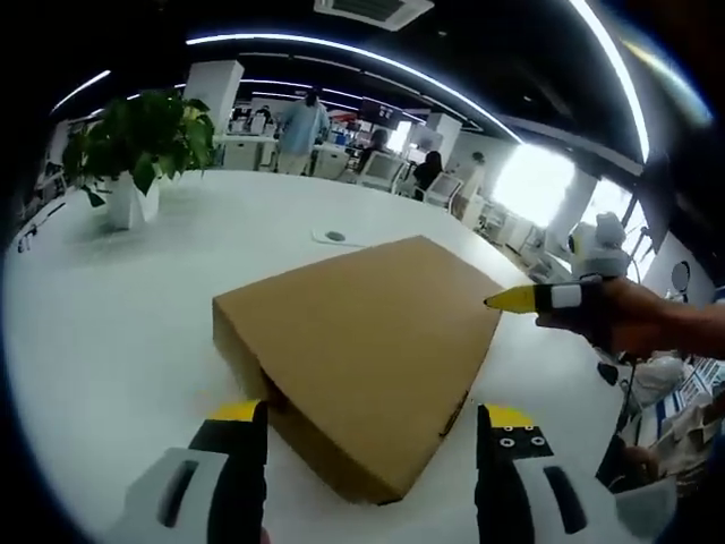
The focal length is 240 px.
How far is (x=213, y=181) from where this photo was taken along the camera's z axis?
1.903 ft

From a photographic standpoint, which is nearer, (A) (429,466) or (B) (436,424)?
(B) (436,424)

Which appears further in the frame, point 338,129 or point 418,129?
point 338,129

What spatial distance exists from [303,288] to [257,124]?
526.5 cm

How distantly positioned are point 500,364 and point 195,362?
384 millimetres

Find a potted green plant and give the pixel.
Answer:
[135,142]

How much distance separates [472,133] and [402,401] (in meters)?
6.23

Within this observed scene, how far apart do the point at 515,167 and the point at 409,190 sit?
281.1 cm

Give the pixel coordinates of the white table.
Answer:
[102, 329]

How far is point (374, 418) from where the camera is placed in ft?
0.33

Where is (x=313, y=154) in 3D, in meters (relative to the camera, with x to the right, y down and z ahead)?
(-0.720, -1.674, 2.419)

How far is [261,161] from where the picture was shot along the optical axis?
2577 mm

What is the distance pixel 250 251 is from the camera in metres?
0.34

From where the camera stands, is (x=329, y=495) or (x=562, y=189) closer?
(x=329, y=495)

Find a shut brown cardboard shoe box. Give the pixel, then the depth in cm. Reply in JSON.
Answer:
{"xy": [363, 351], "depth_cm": 13.2}

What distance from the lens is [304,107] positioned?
1.82 metres

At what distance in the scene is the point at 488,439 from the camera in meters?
0.07

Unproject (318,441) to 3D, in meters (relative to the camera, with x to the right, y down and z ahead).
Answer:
(-0.026, 0.069, 0.096)

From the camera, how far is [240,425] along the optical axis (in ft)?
0.25

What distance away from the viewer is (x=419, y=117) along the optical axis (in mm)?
4705
